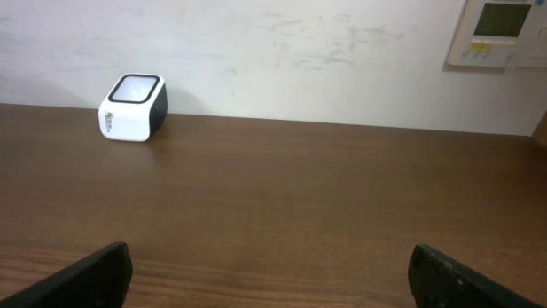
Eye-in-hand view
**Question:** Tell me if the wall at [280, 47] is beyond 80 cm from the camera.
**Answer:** no

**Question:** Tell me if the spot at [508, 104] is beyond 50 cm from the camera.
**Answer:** yes

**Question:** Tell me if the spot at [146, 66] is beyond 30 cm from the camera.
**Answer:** yes

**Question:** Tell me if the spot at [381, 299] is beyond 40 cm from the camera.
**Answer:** no

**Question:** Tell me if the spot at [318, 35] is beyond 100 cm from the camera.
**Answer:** no

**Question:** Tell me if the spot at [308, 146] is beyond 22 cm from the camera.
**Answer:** yes

